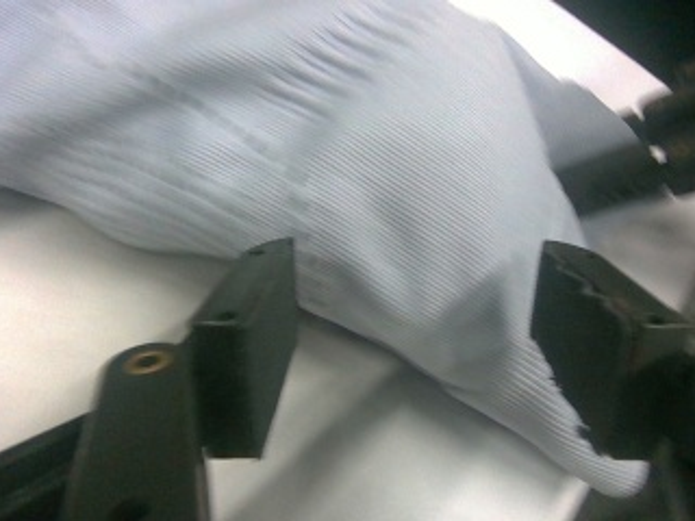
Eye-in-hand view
Which one is farther, camera-wise: the spot at (x=628, y=391) or the cloth at (x=348, y=140)? cloth at (x=348, y=140)
Distance of the spot at (x=313, y=246) from the lens? Use meters. 0.103
Estimate, in the real 3D scene, the distance from the cloth at (x=348, y=140) to the spot at (x=313, y=246). Use meters. 0.028
How far back from the lens is the spot at (x=300, y=122)? Use meters. 0.099
Compare the depth of the spot at (x=648, y=239) and the spot at (x=66, y=142). Which is farther? spot at (x=648, y=239)
Estimate how far from the lens the spot at (x=18, y=146) is. Use meters. 0.130
Can you tell how far the spot at (x=135, y=237) is from the camera? Use meters. 0.140
